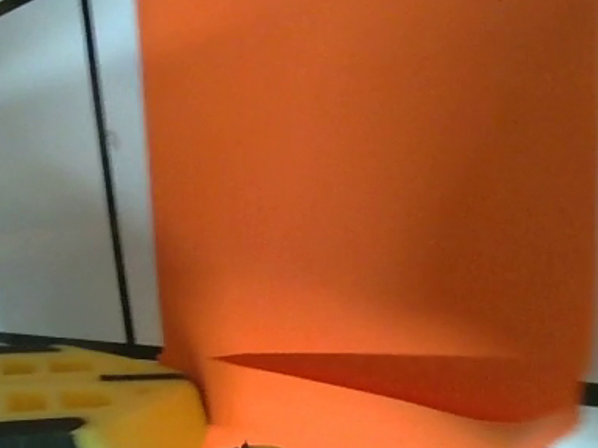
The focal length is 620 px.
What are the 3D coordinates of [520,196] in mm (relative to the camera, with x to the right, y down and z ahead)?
(36, -4, 106)

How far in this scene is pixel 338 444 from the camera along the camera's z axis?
13.0 cm

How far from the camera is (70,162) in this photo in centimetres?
16.5

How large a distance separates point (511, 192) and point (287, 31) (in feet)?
0.175

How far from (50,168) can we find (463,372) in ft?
0.402

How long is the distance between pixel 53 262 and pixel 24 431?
3.00 inches

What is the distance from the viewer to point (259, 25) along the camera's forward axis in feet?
0.421

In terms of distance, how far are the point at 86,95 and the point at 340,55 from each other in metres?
0.074

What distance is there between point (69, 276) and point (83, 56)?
0.061m

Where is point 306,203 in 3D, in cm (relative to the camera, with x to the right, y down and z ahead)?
(0.1, -0.4, 12.8)

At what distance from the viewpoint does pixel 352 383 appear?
0.126 m

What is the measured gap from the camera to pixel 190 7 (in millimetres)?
137

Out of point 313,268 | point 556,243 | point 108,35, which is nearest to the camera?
point 556,243

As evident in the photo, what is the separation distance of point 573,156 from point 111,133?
0.348 ft

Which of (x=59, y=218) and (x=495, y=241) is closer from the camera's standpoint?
(x=495, y=241)

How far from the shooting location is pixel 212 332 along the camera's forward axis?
0.145 metres

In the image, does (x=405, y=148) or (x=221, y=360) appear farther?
(x=221, y=360)

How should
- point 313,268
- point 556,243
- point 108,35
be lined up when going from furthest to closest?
1. point 108,35
2. point 313,268
3. point 556,243

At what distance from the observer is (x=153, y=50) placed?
0.144 metres

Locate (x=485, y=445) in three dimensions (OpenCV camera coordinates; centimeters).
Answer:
(3.4, 4.0, 11.4)

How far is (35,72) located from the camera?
168 mm

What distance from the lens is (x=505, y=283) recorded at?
0.109 meters

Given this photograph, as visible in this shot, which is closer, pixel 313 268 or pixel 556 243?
pixel 556 243
